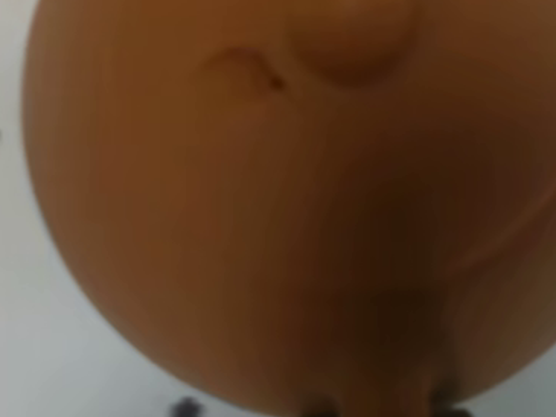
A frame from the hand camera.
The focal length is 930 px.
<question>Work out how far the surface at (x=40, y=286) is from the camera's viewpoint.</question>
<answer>0.22 m.</answer>
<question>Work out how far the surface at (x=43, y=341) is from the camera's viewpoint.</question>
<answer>0.22 m.</answer>
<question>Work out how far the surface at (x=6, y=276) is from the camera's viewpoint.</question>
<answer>0.21 m.</answer>
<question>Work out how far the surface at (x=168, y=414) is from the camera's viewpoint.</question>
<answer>0.23 m.</answer>
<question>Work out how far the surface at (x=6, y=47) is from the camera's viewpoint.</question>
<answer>0.22 m.</answer>
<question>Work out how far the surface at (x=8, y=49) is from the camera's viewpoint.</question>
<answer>0.22 m.</answer>
